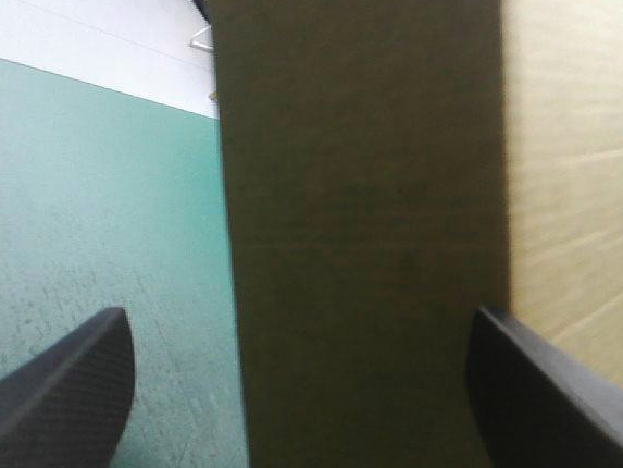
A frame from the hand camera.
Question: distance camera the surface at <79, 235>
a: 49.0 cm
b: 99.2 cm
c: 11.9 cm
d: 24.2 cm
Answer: a: 49.0 cm

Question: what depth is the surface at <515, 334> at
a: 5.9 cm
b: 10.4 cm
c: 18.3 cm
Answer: b: 10.4 cm

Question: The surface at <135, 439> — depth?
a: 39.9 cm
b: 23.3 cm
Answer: a: 39.9 cm

